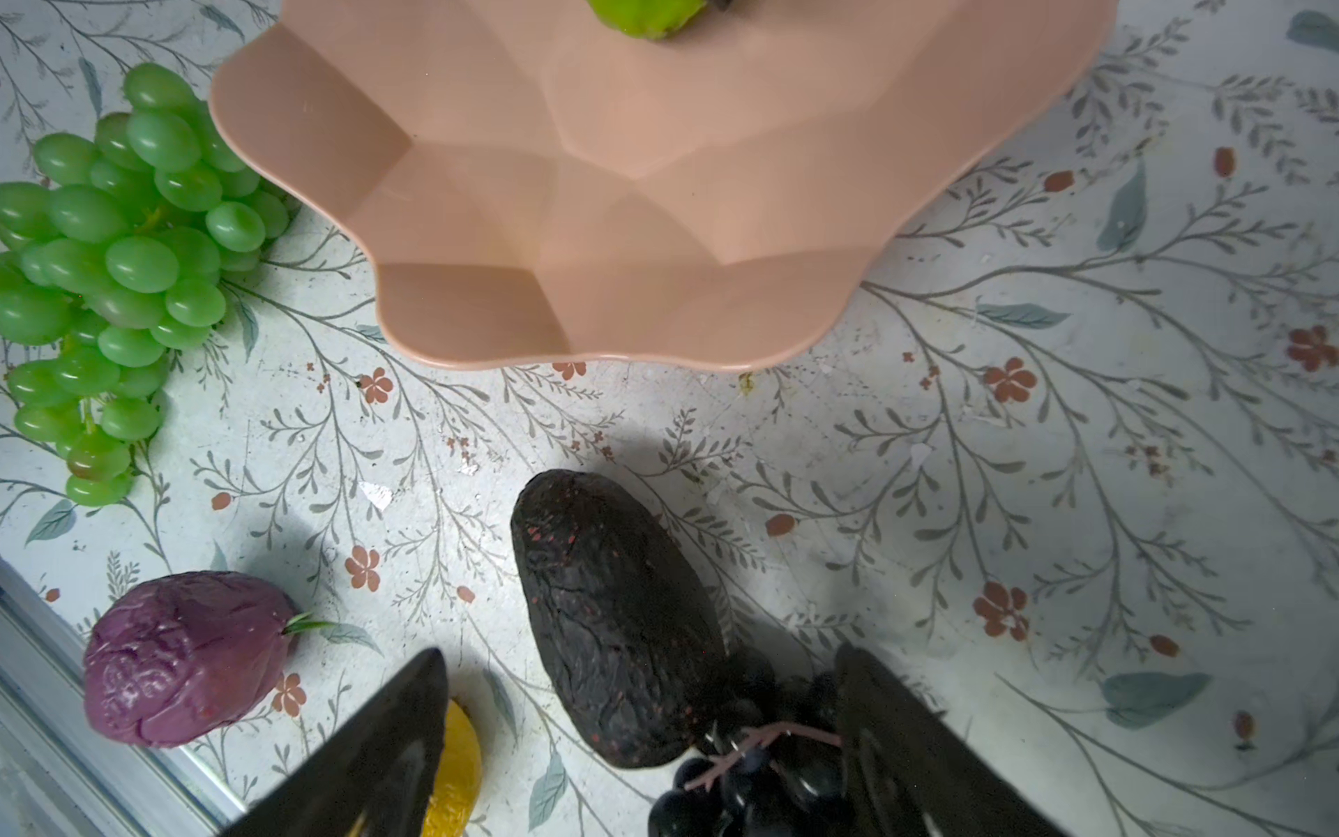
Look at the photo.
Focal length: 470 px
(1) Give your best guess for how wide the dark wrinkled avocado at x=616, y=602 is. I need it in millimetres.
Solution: About 53 mm
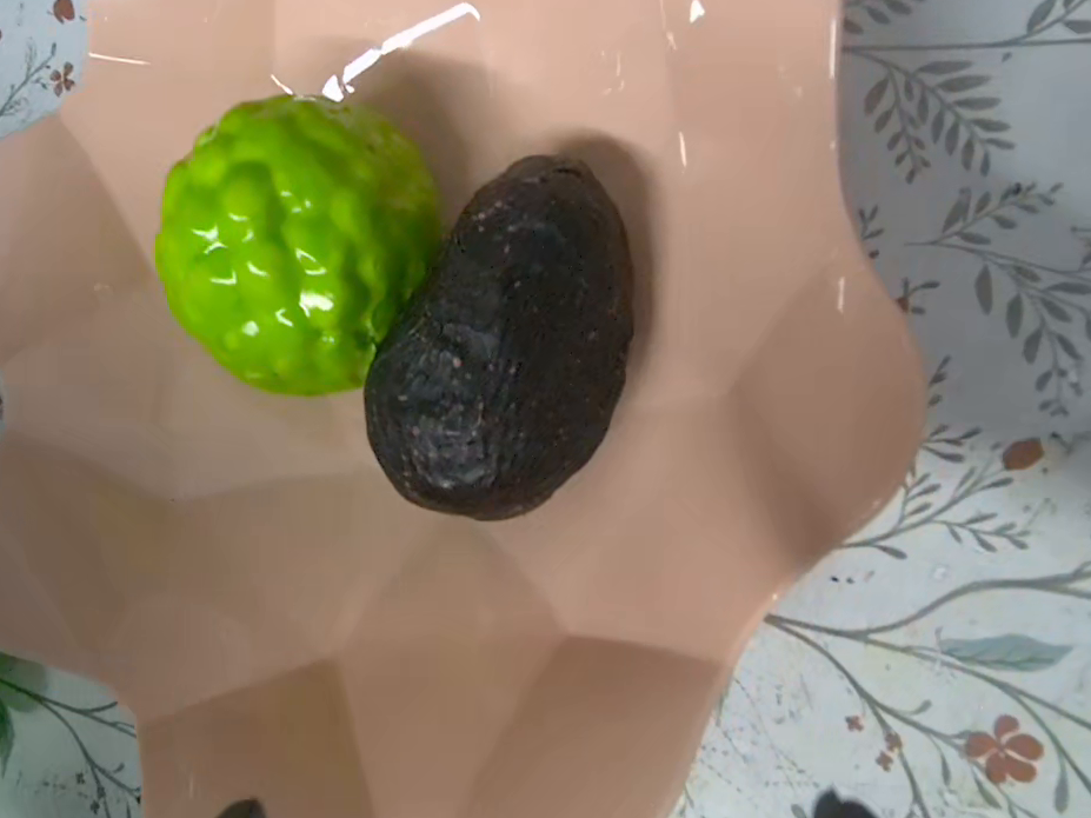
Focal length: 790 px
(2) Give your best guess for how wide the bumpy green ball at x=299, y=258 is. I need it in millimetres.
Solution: About 63 mm
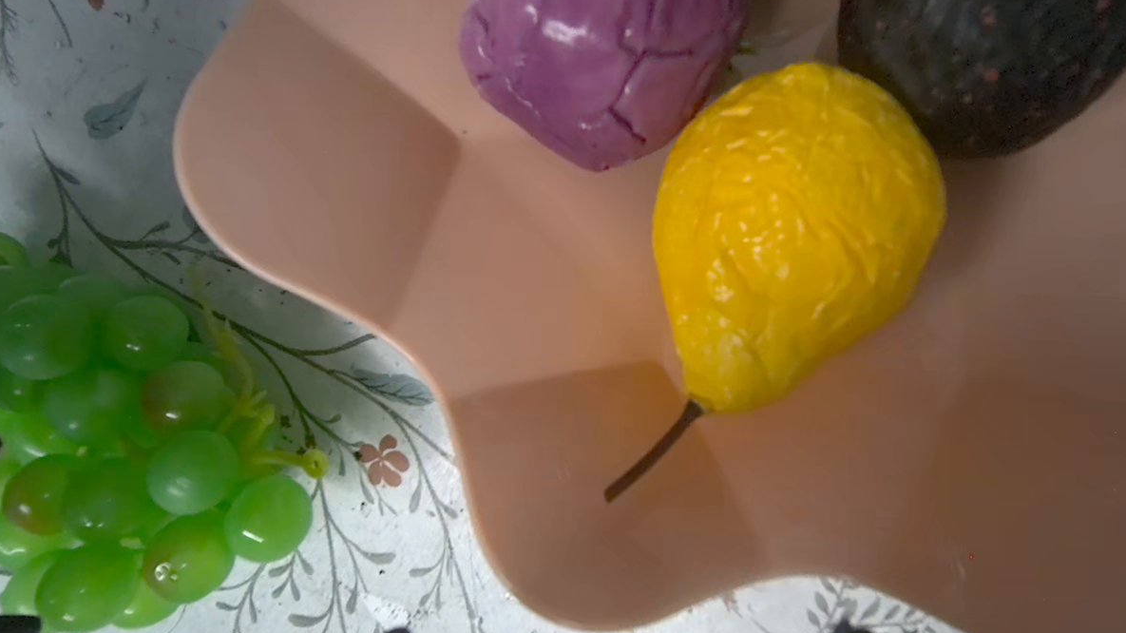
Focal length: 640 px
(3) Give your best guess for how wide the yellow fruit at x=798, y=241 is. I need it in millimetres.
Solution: About 52 mm
